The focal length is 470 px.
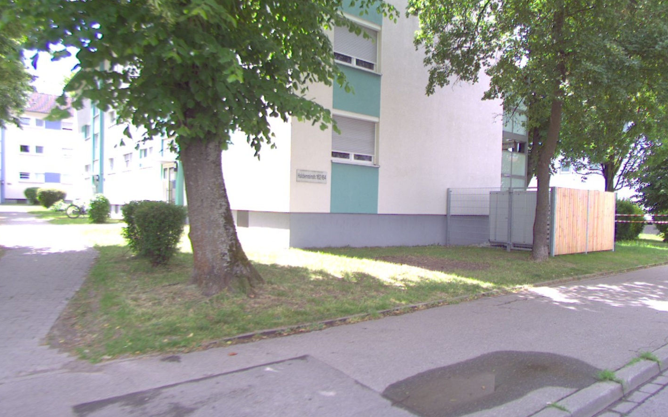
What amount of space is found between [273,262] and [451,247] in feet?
21.4

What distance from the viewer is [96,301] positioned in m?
6.12

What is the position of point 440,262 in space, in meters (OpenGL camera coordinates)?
(2.42, -1.19, -10.50)

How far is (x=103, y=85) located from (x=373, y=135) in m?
9.64

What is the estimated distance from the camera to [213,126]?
218 inches

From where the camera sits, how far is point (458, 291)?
24.6 feet

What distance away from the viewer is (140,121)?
5.25 m

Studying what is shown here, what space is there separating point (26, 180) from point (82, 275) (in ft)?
155

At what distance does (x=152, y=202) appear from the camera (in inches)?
347

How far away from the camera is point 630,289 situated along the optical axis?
854 cm

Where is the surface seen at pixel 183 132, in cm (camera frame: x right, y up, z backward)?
(-166, 81, -523)

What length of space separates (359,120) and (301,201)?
307cm

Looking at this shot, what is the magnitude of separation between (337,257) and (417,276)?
2.26m

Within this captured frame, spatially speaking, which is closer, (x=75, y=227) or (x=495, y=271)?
(x=495, y=271)

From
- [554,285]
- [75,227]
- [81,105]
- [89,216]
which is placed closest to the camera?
[81,105]

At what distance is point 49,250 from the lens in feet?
35.3

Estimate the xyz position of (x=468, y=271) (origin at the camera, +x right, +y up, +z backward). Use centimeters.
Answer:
(276, -125, -943)

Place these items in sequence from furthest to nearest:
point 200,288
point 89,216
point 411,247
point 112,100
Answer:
point 89,216 → point 411,247 → point 200,288 → point 112,100

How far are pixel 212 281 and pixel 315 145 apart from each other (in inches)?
266

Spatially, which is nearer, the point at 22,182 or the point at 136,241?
the point at 136,241

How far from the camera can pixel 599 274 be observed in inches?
410

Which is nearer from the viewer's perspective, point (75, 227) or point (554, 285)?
point (554, 285)

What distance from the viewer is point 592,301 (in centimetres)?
740
